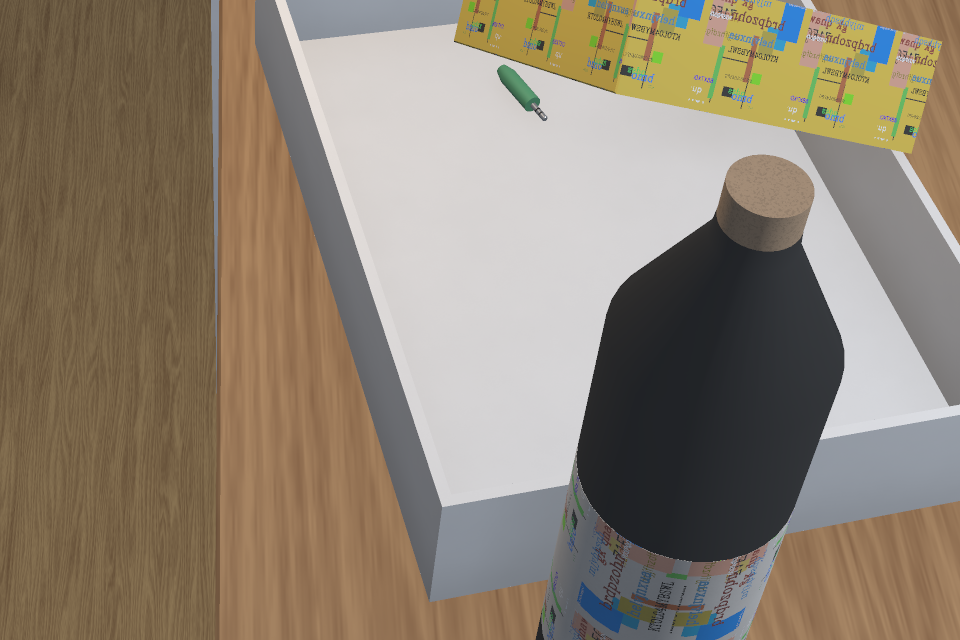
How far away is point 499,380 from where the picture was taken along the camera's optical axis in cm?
96.3

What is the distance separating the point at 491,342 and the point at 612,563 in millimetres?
264

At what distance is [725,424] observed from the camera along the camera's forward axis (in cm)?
65.5

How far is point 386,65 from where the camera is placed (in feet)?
3.66

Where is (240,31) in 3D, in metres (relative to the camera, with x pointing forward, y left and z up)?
(1.128, 0.143, 0.172)

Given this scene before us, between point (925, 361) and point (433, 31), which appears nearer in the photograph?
point (925, 361)

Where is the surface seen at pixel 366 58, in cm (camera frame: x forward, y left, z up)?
(111.8, 6.7, 15.5)

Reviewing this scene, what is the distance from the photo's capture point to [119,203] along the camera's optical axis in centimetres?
232.1

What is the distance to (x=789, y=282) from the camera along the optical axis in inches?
25.26

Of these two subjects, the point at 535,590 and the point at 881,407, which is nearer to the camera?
the point at 535,590

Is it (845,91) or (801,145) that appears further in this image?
(801,145)

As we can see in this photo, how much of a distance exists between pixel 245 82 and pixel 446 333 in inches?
8.71

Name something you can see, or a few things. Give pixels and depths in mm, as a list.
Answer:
- plug (520, 90): 1098 mm

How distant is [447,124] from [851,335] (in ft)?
0.85

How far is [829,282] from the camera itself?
1.03 meters

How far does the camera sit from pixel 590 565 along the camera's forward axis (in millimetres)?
747

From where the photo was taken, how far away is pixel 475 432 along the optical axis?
94.0 cm

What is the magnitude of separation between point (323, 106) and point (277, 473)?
261mm
